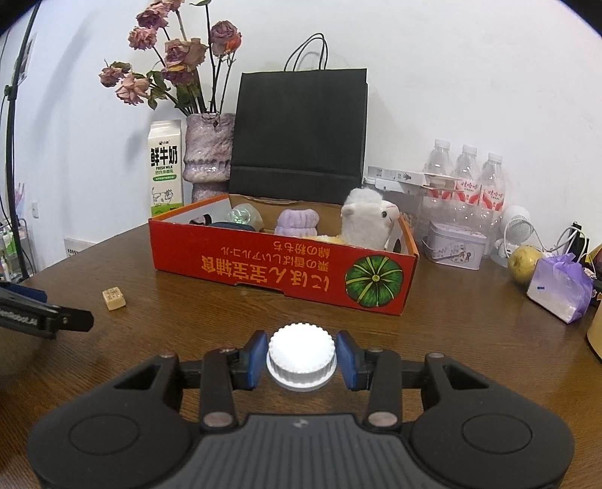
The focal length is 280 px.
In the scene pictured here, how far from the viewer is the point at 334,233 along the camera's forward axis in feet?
1.612

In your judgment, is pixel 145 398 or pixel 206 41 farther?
pixel 206 41

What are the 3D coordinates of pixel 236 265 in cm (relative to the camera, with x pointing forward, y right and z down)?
(30.7, -7.4, -0.7)

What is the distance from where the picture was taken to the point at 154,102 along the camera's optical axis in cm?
43.6

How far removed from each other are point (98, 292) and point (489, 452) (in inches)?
14.94

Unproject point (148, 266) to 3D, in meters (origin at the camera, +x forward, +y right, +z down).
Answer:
(0.357, -0.219, -0.007)

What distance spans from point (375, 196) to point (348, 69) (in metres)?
0.279

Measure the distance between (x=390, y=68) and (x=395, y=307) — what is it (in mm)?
500

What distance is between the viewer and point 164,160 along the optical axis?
489 millimetres

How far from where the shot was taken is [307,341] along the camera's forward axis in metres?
0.140

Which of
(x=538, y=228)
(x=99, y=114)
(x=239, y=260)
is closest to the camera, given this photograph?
(x=239, y=260)

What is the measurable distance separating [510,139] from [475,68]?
0.570 feet

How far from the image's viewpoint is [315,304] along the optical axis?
0.979 feet

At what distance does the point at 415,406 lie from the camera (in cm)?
16.7

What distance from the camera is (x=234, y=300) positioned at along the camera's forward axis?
0.295 m

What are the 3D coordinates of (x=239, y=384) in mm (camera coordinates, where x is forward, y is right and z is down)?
(90, -22, 39)

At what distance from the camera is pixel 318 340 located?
141 mm

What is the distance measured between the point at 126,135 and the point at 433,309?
90.9 centimetres

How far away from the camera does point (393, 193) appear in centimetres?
45.2

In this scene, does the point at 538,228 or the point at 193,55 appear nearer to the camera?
the point at 193,55

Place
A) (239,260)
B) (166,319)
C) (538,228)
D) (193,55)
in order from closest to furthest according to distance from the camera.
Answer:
(166,319) < (239,260) < (193,55) < (538,228)

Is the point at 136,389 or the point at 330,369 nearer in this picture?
the point at 136,389

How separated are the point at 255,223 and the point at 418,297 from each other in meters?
0.295
